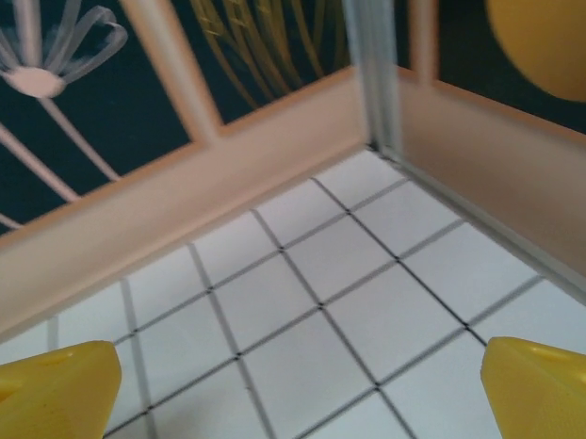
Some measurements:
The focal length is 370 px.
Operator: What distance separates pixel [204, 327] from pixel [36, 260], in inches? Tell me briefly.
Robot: The real-world distance between pixel [204, 327] and pixel [36, 260] is approximately 9.8 in.
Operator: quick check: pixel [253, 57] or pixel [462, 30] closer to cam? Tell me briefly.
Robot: Between pixel [462, 30] and pixel [253, 57], the nearer to the camera turns out to be pixel [462, 30].
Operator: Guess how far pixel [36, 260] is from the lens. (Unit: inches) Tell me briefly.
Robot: Pixel [36, 260] lies at roughly 18.6 in from the camera.
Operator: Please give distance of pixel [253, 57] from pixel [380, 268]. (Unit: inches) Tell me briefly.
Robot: The straight-line distance between pixel [253, 57] and pixel [380, 268] is 11.7 in.
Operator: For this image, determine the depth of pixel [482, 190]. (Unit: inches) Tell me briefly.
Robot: The depth of pixel [482, 190] is 17.8 in.
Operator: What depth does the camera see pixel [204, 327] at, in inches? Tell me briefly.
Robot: Pixel [204, 327] is at a depth of 16.2 in.
